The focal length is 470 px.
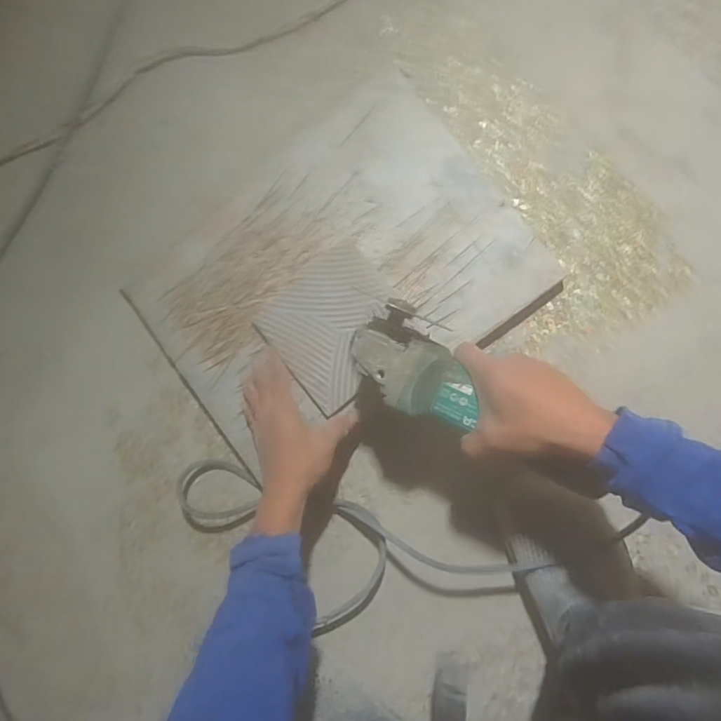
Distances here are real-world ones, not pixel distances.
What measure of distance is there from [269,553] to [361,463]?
0.19 metres

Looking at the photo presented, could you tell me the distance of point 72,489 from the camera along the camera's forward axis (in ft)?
2.06

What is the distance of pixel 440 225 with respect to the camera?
0.55 m

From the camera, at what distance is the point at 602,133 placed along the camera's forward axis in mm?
540

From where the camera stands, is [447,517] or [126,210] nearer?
[447,517]

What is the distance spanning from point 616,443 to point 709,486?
0.06 metres

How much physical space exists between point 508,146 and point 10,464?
0.77 m

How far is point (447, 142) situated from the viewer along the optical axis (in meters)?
0.55

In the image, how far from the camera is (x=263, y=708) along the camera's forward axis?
13.10 inches

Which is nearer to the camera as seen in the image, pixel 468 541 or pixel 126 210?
pixel 468 541

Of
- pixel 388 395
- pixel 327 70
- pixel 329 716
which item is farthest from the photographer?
pixel 327 70

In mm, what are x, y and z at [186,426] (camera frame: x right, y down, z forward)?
(-222, 84, 605)

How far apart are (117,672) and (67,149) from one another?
0.68 metres

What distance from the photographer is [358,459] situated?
0.56m

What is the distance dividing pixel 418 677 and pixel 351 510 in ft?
0.68

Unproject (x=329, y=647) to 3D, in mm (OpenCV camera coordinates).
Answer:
(-35, 323, 533)

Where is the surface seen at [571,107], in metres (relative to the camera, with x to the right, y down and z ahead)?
(0.243, -0.291, 0.546)

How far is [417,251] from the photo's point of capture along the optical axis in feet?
1.79

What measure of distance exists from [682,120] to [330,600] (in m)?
0.67

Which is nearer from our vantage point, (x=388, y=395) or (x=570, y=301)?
(x=388, y=395)

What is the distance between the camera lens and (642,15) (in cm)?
53.5

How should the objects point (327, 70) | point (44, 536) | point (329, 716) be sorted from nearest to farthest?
1. point (329, 716)
2. point (327, 70)
3. point (44, 536)

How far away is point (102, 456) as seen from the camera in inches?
24.46
